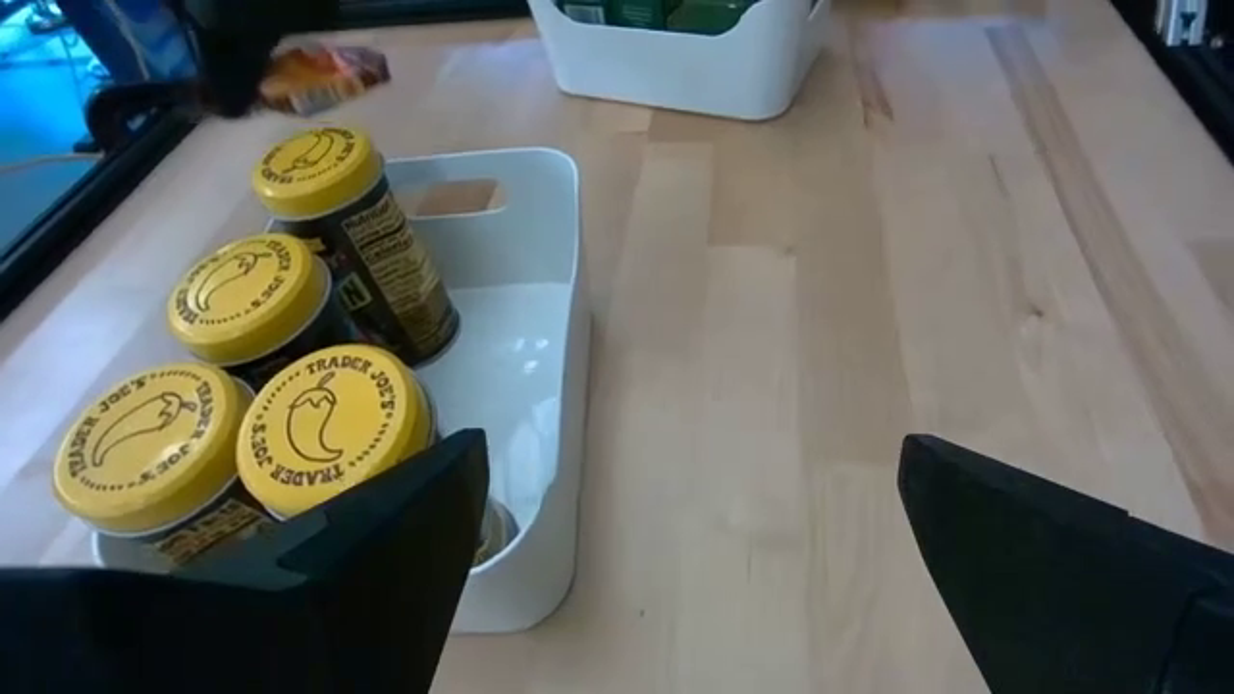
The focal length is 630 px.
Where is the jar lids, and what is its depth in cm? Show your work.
Position in the image: (317, 428)
Opposite edges: (237, 470), (413, 378)
Apparent span = √((413 − 237)² + (470 − 378)²) = 199 px
Real span ≈ 4.8 cm
Depth = focal length × real span ÷ apparent span = 630 × 4.8 ÷ 199 = 15.2 cm
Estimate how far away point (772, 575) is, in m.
0.234
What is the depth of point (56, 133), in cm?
239.1
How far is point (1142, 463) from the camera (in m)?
0.243
